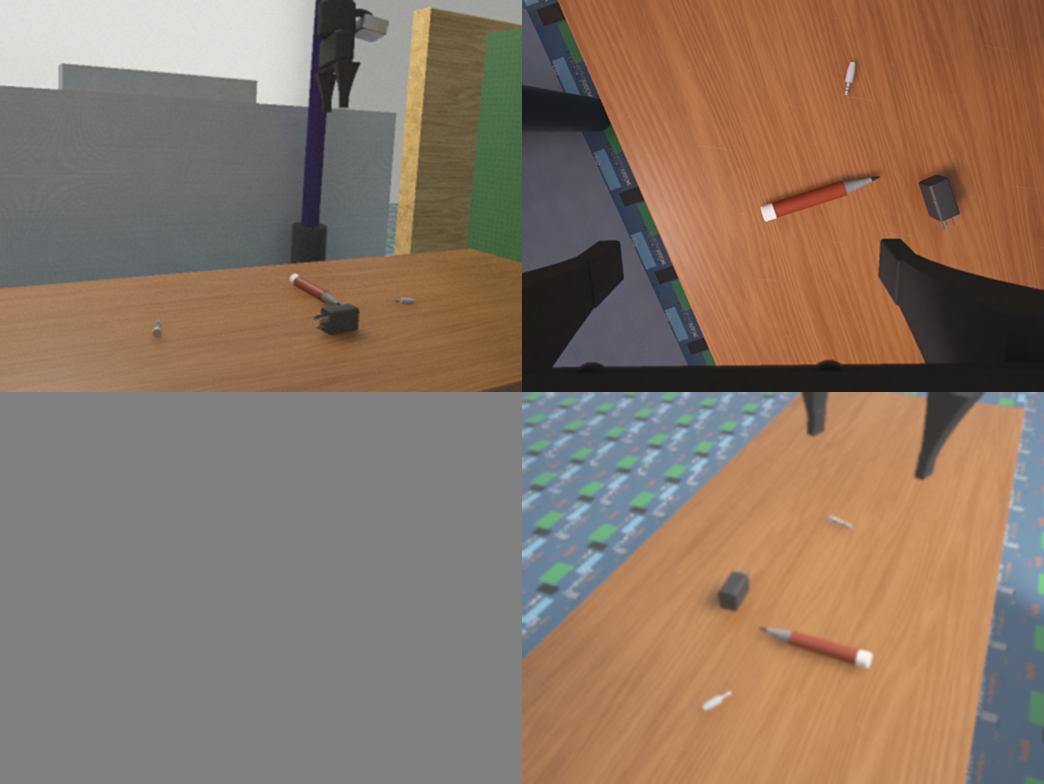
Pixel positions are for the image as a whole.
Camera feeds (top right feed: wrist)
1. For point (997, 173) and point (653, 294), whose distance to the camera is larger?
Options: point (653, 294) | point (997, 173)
point (653, 294)
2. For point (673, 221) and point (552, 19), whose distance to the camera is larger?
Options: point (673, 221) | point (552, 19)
point (552, 19)
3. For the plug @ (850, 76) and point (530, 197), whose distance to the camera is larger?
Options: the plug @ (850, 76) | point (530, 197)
point (530, 197)
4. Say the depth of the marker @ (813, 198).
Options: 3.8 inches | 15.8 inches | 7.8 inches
15.8 inches
